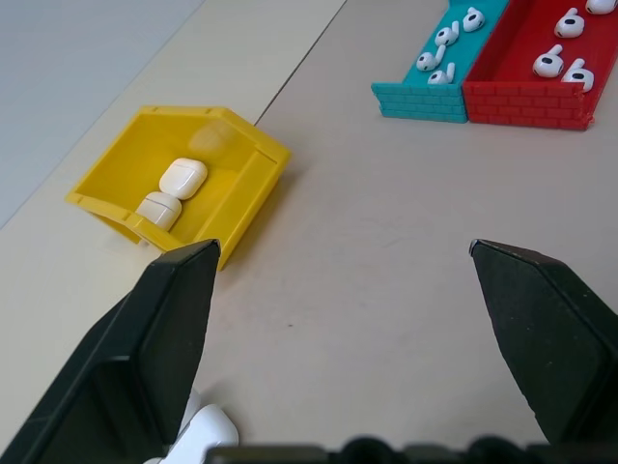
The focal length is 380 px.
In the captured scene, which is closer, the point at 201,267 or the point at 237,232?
the point at 201,267

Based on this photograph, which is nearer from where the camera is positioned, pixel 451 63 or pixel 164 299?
pixel 164 299

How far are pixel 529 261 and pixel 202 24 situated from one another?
68.8 cm

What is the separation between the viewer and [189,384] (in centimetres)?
8.1

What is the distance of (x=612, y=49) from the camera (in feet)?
0.79

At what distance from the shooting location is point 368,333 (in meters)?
0.21

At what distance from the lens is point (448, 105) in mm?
264

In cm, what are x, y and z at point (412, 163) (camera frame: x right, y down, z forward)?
(7.3, -5.0, 26.6)

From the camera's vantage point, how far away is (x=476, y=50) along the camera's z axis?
298mm

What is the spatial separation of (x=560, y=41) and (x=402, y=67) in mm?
117

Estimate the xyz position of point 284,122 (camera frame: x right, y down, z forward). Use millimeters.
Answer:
(-23, -107, 362)

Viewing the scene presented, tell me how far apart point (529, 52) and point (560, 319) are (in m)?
0.28

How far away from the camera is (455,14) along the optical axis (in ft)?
1.10

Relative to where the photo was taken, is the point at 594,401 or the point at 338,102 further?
the point at 338,102

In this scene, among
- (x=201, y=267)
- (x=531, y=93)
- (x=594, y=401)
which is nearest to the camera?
(x=594, y=401)

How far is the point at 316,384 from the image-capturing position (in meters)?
0.21

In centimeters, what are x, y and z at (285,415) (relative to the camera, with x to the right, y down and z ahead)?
(-1.3, 10.1, 21.1)

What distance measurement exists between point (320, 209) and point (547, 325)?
21.7cm

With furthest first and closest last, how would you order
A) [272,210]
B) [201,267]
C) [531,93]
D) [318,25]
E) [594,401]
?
[318,25] → [272,210] → [531,93] → [201,267] → [594,401]

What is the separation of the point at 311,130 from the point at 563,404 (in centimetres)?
30.0

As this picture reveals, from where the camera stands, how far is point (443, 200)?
239 mm

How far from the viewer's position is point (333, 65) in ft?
1.25
